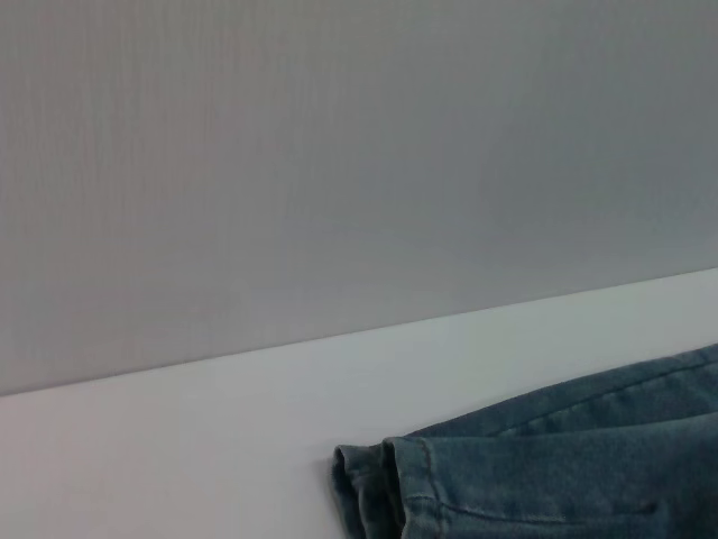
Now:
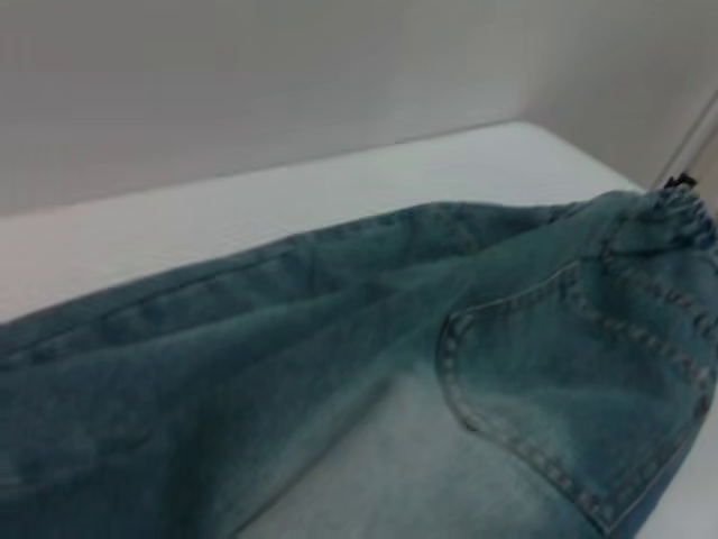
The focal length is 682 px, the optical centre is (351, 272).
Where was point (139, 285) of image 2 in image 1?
[611, 375]
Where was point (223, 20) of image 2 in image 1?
[686, 156]
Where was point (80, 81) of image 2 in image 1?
[571, 210]
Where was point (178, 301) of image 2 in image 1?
[645, 392]
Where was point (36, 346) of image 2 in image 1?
[548, 416]
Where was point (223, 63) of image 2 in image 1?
[677, 189]
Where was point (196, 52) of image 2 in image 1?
[659, 182]
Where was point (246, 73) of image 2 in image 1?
[692, 195]
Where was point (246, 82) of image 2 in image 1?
[691, 202]
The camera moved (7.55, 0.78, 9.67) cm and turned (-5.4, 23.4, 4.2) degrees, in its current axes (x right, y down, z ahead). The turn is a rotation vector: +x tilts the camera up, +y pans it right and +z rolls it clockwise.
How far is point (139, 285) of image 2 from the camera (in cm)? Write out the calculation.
Same point in image 1: (611, 375)
Lens distortion: small
With the camera's turn undone = (611, 375) rotated by (5.4, -23.4, -4.2) degrees = (324, 297)
Shift in x = 324 - 139 = 185 px
Pixels from centre = 324 - 351 = -27 px
Depth = (focal length * move right - pixels from centre * move ahead) / shift = (682 * 7.55 - (-27) * 9.67) / 185 = (5149.1 - (-261.09)) / 185 = 5410.19 / 185 = 29.2 cm
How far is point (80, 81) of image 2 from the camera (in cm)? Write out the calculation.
Same point in image 1: (571, 210)
Lens distortion: small
With the camera's turn undone = (571, 210) rotated by (5.4, -23.4, -4.2) degrees = (279, 142)
Shift in x = 279 - 80 = 199 px
Pixels from centre = 279 - 351 = -72 px
Depth = (focal length * move right - pixels from centre * move ahead) / shift = (682 * 7.55 - (-72) * 9.67) / 199 = (5149.1 - (-696.24)) / 199 = 5845.34 / 199 = 29.4 cm
